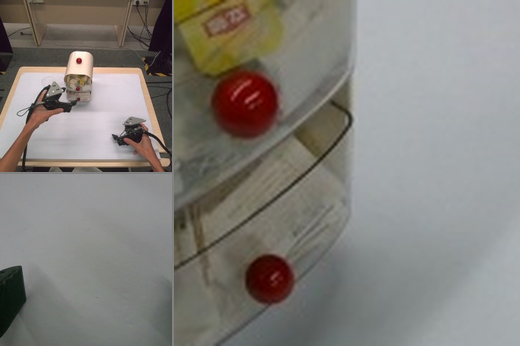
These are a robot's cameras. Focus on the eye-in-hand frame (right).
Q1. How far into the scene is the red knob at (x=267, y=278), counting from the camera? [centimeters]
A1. I'd estimate 21.5 cm.

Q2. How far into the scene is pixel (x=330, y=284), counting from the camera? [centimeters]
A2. I'd estimate 28.6 cm.

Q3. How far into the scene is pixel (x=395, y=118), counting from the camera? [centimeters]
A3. I'd estimate 35.9 cm.

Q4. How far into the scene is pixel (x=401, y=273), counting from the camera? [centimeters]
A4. I'd estimate 29.1 cm.

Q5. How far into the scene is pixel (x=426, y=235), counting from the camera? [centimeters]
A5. I'd estimate 30.5 cm.

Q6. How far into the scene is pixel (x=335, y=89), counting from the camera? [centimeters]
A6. I'd estimate 20.3 cm.

